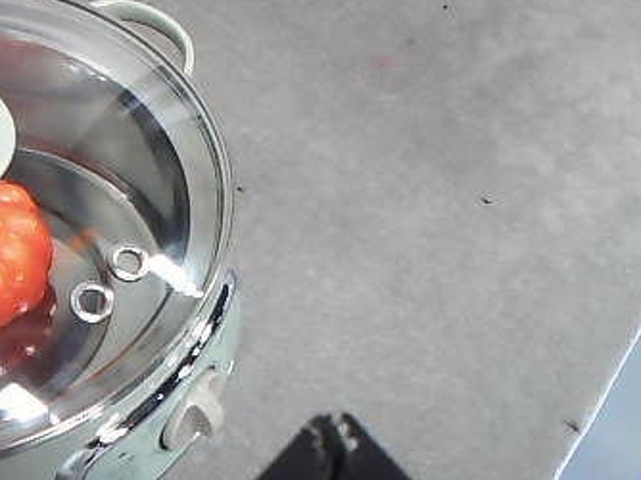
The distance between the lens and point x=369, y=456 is 0.114 metres.
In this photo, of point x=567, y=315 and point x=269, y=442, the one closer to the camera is point x=269, y=442.
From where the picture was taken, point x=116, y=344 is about 0.386 metres away.
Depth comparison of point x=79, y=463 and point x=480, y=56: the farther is point x=480, y=56.
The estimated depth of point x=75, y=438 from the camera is 0.325 metres.
